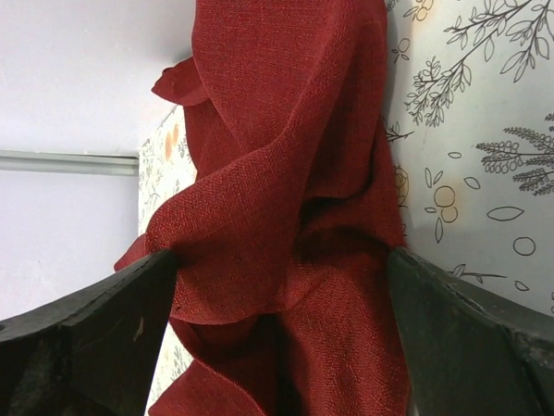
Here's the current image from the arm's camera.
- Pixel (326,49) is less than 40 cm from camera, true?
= Yep.
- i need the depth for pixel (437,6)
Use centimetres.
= 14.4
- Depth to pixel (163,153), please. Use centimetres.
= 54.9
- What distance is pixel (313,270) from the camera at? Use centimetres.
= 17.3
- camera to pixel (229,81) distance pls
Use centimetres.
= 21.5
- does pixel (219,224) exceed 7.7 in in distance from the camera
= Nope.
